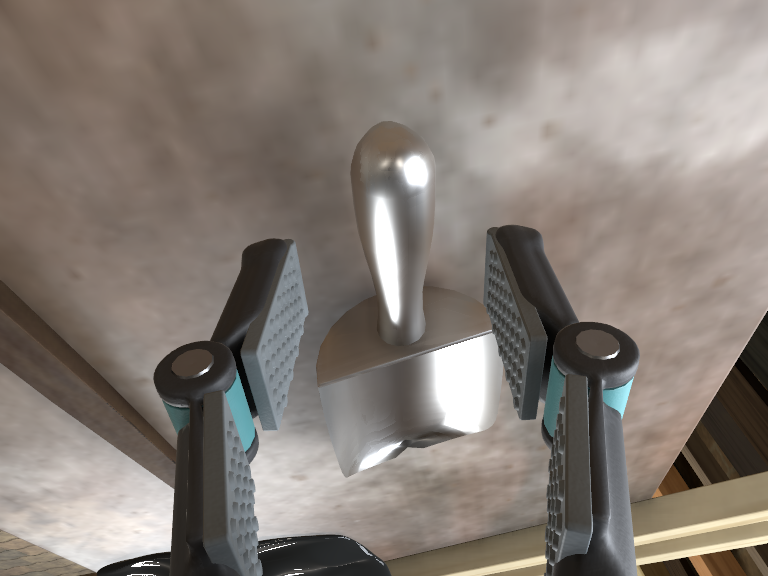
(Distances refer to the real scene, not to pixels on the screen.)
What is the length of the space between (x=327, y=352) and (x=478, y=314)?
0.057 m

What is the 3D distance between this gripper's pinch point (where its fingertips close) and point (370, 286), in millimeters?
76

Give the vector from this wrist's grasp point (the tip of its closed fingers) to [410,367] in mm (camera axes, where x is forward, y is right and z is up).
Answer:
(116, 10, -34)

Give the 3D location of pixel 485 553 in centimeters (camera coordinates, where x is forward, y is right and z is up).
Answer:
(47.0, 8.8, -23.1)

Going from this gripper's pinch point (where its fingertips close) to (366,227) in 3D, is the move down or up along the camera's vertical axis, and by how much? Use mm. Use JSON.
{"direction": "up", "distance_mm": 19}

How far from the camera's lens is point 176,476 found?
0.094 m

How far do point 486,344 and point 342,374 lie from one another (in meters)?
0.064

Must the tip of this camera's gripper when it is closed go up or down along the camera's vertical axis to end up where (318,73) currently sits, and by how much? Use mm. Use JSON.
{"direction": "up", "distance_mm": 61}

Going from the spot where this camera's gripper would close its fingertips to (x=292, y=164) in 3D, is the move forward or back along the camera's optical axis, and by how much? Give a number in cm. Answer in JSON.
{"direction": "forward", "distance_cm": 2.9}

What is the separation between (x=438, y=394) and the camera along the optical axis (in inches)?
10.65

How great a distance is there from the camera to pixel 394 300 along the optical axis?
172 millimetres

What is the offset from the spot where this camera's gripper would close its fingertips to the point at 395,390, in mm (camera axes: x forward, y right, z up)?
(130, 3, -47)

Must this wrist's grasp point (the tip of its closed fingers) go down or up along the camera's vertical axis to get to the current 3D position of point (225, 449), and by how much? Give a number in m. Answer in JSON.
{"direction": "down", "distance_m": 0.023}

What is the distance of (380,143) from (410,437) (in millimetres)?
218

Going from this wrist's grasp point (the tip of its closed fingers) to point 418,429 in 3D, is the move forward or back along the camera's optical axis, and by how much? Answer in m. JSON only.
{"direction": "forward", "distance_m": 0.166}

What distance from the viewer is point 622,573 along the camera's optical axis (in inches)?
2.91

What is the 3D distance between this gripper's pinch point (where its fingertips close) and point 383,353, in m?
0.061

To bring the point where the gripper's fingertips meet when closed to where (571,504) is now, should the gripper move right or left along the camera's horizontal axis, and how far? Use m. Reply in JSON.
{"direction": "right", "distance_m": 0.024}

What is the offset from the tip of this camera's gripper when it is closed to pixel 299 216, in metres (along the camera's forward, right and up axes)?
(0.045, -0.031, 0.027)

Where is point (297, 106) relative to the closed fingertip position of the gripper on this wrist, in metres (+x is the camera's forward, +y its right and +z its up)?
(0.015, -0.027, 0.054)
